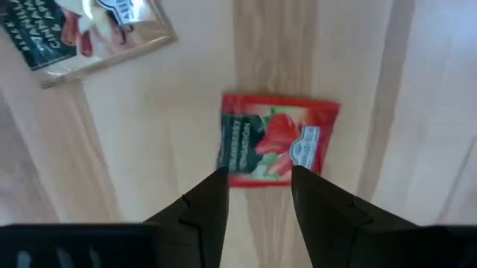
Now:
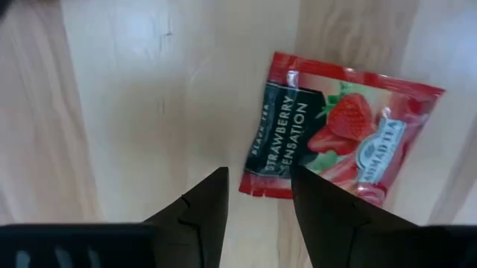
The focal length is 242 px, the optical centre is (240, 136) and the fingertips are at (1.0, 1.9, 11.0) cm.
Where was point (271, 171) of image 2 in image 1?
[233, 170]
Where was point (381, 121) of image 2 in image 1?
[302, 129]
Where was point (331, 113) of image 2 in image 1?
[267, 128]
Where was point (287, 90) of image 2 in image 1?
[235, 117]
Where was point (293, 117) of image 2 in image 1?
[242, 133]
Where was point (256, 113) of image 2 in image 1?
[217, 132]
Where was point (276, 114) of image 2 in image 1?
[230, 132]
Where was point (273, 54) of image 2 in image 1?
[222, 96]
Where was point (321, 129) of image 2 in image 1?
[262, 138]
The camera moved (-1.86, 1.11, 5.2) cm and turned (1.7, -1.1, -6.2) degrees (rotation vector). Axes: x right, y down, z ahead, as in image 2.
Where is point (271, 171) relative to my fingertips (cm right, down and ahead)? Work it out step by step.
In image 1: (233, 170)
Lens distortion: small
With the camera's turn undone = (233, 170) rotated by (-1.7, 1.1, 6.2) degrees = (234, 177)
Shift in x = 234 − 271 = -37 px
Pixels from centre = 234 − 240 = -6 px
Depth = (focal length × move right − pixels from centre × move ahead) / shift = (242 × (-1.86) − (-6) × 5.2) / (-37) = (-450.12 − (-31.2)) / (-37) = -418.92 / (-37) = 11.3 cm
Right of the camera = (x − centre x) × depth / focal length = (271 − 240) × 11.3 / 242 = 1.4 cm
Down from the camera = (y − centre y) × depth / focal length = (171 − 136) × 11.3 / 242 = 1.6 cm
From the fingertips = (right, down, depth) − fingertips = (1.4, 1.6, 11.3) − (1.0, 1.9, 11.0) = (0.4, -0.3, 0.3) cm
Would the fingertips close on that exact spot? yes
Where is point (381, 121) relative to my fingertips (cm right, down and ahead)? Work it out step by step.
In image 1: (302, 129)
Lens distortion: small
With the camera's turn undone = (302, 129) rotated by (-1.7, 1.1, 6.2) degrees = (307, 143)
Shift in x = 307 − 381 = -74 px
Pixels from centre = 307 − 240 = 67 px
Depth = (focal length × move right − pixels from centre × move ahead) / shift = (242 × (-1.86) − 67 × 5.2) / (-74) = (-450.12 − 348.4) / (-74) = -798.52 / (-74) = 10.8 cm
Right of the camera = (x − centre x) × depth / focal length = (381 − 240) × 10.8 / 242 = 6.3 cm
Down from the camera = (y − centre y) × depth / focal length = (121 − 136) × 10.8 / 242 = -0.7 cm
From the fingertips = (right, down, depth) − fingertips = (6.3, -0.7, 10.8) − (1.0, 1.9, 11.0) = (5.3, -2.6, -0.2) cm
Would the fingertips close on that exact spot? no
